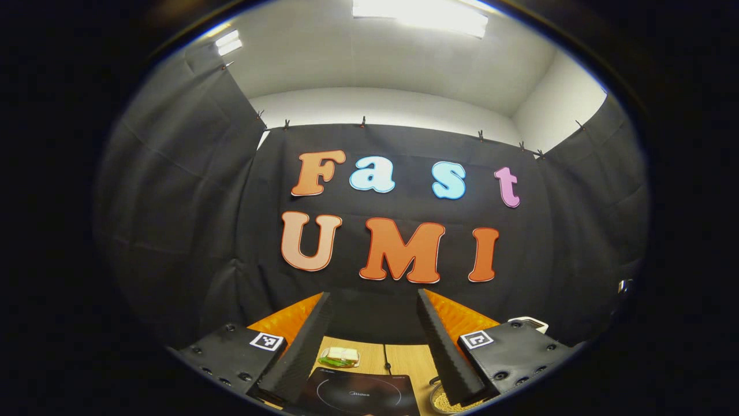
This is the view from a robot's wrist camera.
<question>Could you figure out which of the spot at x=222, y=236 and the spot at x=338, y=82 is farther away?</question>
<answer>The spot at x=338, y=82</answer>
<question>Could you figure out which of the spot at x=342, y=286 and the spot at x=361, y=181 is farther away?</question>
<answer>The spot at x=361, y=181</answer>
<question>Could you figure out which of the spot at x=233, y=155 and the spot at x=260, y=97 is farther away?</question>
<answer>The spot at x=260, y=97</answer>
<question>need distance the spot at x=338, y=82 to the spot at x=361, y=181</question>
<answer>81.6 inches</answer>
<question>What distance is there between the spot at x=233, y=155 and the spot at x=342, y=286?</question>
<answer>39.0 inches</answer>
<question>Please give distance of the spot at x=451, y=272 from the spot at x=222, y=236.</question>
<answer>43.3 inches</answer>
